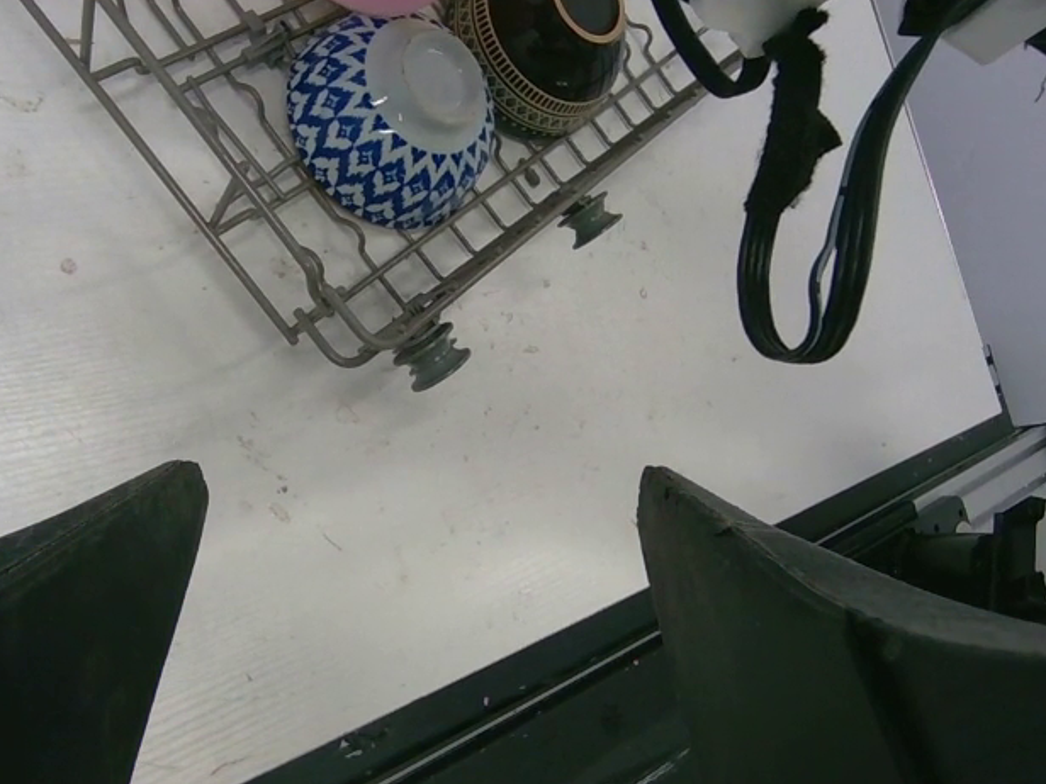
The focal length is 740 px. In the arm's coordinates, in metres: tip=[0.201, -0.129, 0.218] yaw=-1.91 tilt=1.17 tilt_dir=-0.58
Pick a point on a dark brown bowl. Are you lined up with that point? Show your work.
Dark brown bowl: pixel (540, 24)
Spot straight below the gripper: (205, 519)
Gap right in the picture ≈ 0.143 m
Gap up in the picture ≈ 0.266 m
Picture right, in the arm's axes = (cos(yaw), sin(yaw)) = (cos(-1.91), sin(-1.91)) = (-0.333, -0.943)
Picture up, in the arm's axes = (-sin(yaw), cos(yaw)) = (0.943, -0.333)
Move = gap right · picture right + gap up · picture up = 0.143 · (-0.333, -0.943) + 0.266 · (0.943, -0.333) = (0.203, -0.223) m
New position = tip + move = (0.201, -0.129) + (0.203, -0.223) = (0.404, -0.352) m
Distance to move = √(0.203² + (-0.223)²) = 0.302 m
Lined up (within 0.02 m)? 0.302 ≥ 0.02, so no
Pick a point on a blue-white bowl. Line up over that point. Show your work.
Blue-white bowl: pixel (391, 112)
Spot straight below the gripper: (205, 519)
Gap right in the picture ≈ 0.058 m
Gap up in the picture ≈ 0.189 m
Picture right, in the arm's axes = (cos(yaw), sin(yaw)) = (cos(-1.91), sin(-1.91)) = (-0.333, -0.943)
Picture up, in the arm's axes = (-sin(yaw), cos(yaw)) = (0.943, -0.333)
Move = gap right · picture right + gap up · picture up = 0.058 · (-0.333, -0.943) + 0.189 · (0.943, -0.333) = (0.159, -0.118) m
New position = tip + move = (0.201, -0.129) + (0.159, -0.118) = (0.360, -0.247) m
Distance to move = √(0.159² + (-0.118)²) = 0.198 m
Lined up already (within 0.02 m)? 0.198 ≥ 0.02, so no
